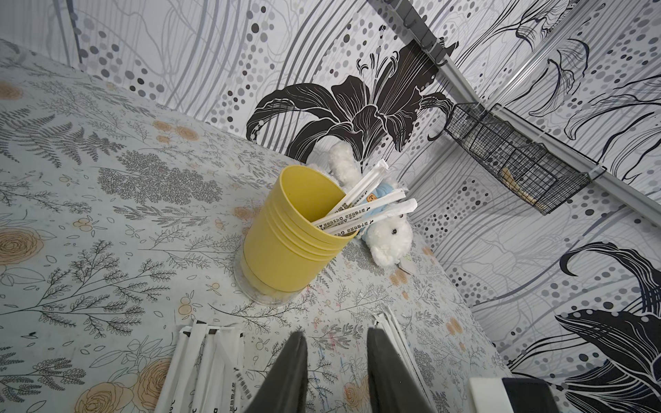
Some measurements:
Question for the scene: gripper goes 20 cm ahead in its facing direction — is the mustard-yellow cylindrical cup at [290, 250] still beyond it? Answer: no
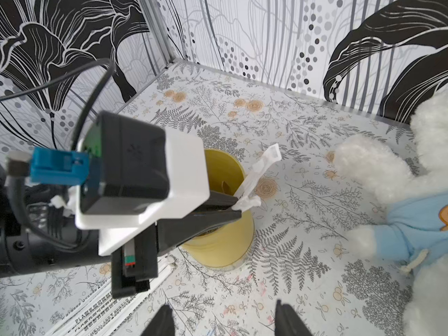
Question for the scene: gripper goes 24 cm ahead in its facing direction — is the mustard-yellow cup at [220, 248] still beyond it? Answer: no
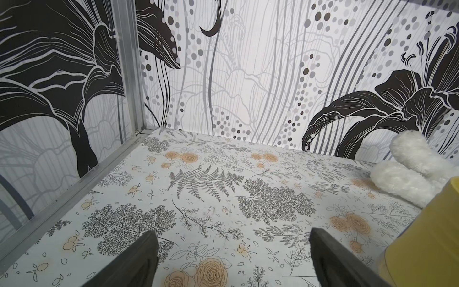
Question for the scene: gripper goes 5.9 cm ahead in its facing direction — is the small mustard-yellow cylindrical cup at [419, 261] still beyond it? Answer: no
